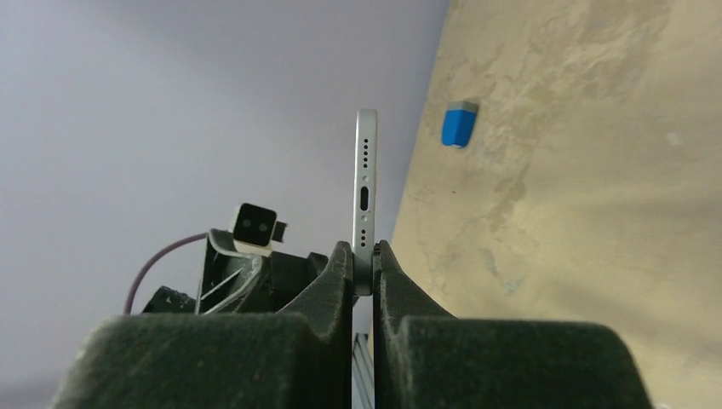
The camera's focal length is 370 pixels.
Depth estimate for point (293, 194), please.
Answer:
61.4 cm
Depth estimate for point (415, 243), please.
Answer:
52.7 cm
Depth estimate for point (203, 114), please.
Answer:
56.5 cm
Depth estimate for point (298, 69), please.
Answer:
58.0 cm
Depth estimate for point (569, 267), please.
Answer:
25.6 cm
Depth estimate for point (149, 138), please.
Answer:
55.6 cm
